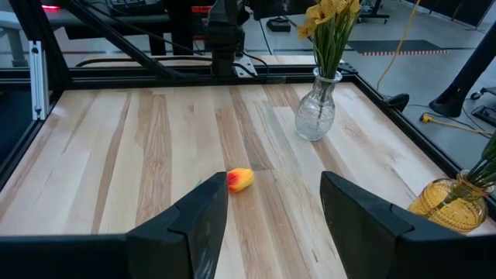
Taking leftward in the camera view as positive, is the sideways position of the amber vase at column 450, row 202 minus that of the gripper negative or positive?

Negative

If an object at the centre and the amber vase were listed from left to right, would the amber vase be listed after or before the centre object?

After

